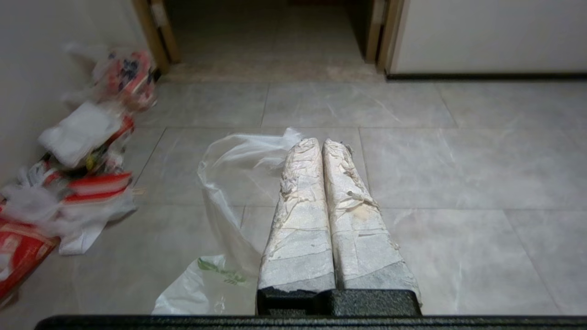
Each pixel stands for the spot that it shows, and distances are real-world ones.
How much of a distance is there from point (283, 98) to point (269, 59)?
41.8 centimetres

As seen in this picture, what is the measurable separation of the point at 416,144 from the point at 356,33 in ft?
3.592

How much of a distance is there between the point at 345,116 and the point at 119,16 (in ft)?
3.584

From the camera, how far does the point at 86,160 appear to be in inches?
38.44

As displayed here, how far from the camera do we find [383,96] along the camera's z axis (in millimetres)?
1383

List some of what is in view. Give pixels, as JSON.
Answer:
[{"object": "trash bag", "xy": [229, 183]}]

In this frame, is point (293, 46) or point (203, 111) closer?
point (203, 111)

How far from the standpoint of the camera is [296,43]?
1822 millimetres

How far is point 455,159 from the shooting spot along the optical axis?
108.0cm

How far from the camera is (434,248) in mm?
832

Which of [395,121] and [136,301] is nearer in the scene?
[136,301]

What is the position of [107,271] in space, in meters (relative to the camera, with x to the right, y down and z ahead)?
(-0.516, 0.286, 0.816)

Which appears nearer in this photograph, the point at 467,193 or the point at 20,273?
the point at 20,273

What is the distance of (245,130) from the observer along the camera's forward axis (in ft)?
3.996

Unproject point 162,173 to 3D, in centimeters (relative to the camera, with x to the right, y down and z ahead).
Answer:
(-47.8, 2.2, 107.3)

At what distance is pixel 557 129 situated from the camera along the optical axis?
1.182 metres

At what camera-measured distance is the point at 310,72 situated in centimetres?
156.1

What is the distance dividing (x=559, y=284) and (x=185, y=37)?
2.162 metres
